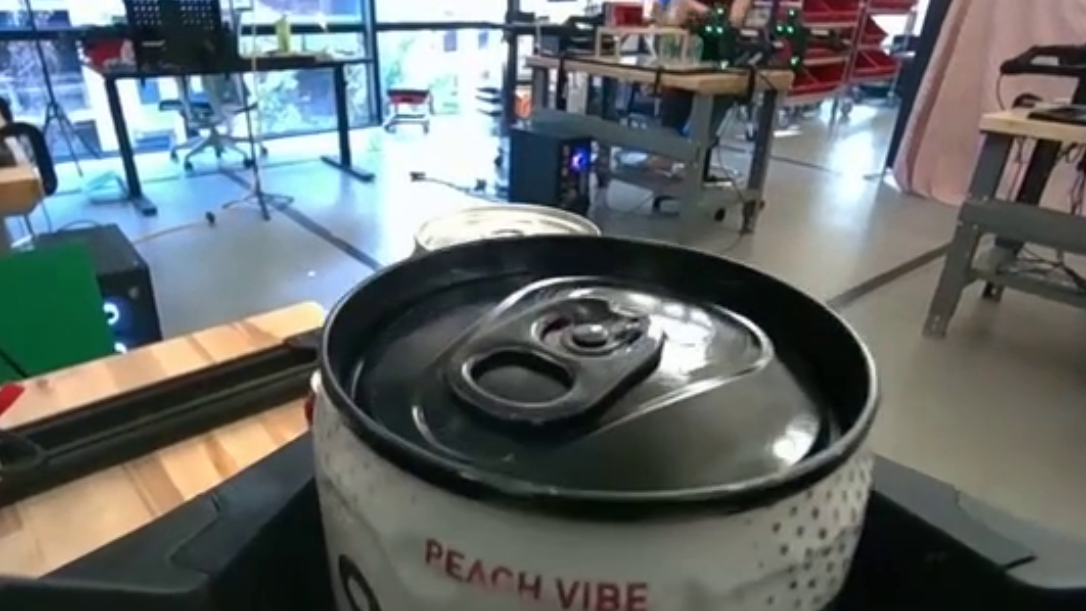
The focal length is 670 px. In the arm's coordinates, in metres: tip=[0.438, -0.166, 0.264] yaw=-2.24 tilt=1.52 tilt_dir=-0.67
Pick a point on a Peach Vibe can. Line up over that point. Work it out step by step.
Peach Vibe can: at (596, 479)
Where the gripper would land: (574, 440)
Error right in the image ~ -0.003 m
Error up in the image ~ -0.041 m
Image right, in the arm's axes = (cos(yaw), sin(yaw)) = (cos(-2.24), sin(-2.24)) = (-0.620, -0.784)
Image up, in the arm's axes = (-sin(yaw), cos(yaw)) = (0.784, -0.620)
Move = error right * image right + error up * image up = -0.003 * (-0.620, -0.784) + (-0.041) * (0.784, -0.620) = (-0.030, 0.028) m
Target = tip + move = (0.438, -0.166) + (-0.030, 0.028) = (0.408, -0.138) m
Length of the move = sqrt((-0.030)**2 + 0.028**2) = 0.041 m
Already lined up (within 0.02 m)? 0.041 >= 0.02, so no
